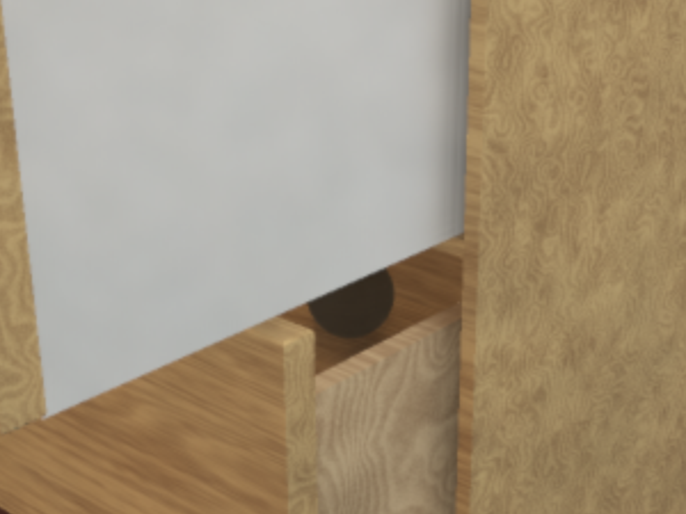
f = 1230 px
The depth of the point at (463, 396) is 0.398 m.
Taking depth into account, the point at (241, 421) and the point at (463, 396) are 0.081 m apart.
Along the camera's viewing axis, the point at (241, 421) is 0.353 m out.
The point at (339, 298) has a depth from the camera of 0.577 m.
The point at (65, 14) sits 0.256 m from the camera.
